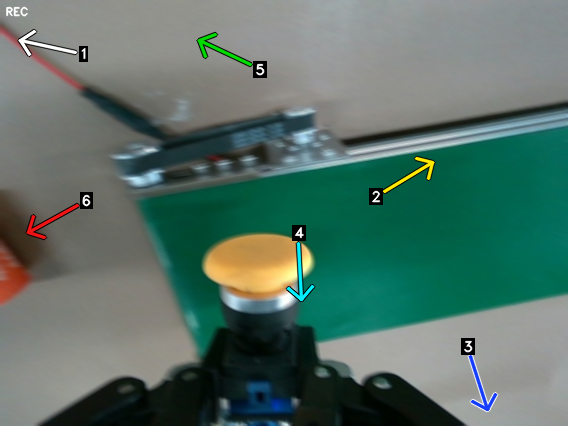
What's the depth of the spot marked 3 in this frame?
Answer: 19.0 inches from the camera.
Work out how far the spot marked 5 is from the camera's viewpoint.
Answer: Estimated at 8.9 inches.
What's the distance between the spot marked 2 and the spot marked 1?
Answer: I get 10.6 inches.
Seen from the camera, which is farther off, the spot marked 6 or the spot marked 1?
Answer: The spot marked 6 is further.
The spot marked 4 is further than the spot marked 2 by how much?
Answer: Roughly 1.6 inches.
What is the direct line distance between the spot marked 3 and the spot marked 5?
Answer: About 22.7 inches.
